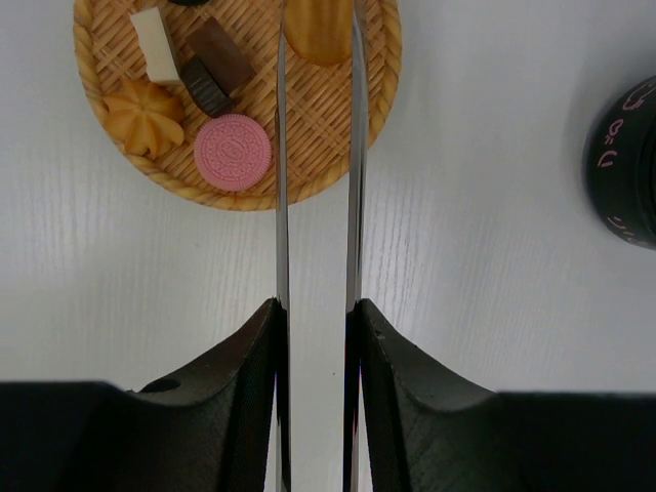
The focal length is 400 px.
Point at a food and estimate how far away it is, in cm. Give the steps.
Pixel: (145, 117)
Endpoints: (106, 118), (182, 118)
Size in the image = 182 - 106 = 76 px
Physical size: about 4.0 cm
Distance from the camera = focal length * physical size / size in the image = 400 * 4.0 / 76 = 21.1 cm
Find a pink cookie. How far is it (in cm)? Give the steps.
Pixel: (233, 146)
Endpoints: (198, 135), (266, 169)
Size in the image = sqrt((266 - 198)^2 + (169 - 135)^2) = 76 px
Physical size: about 4.3 cm
Distance from the camera = focal length * physical size / size in the image = 400 * 4.3 / 76 = 22.6 cm
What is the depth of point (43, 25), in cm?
22.6
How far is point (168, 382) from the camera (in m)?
0.073
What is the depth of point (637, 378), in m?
0.308
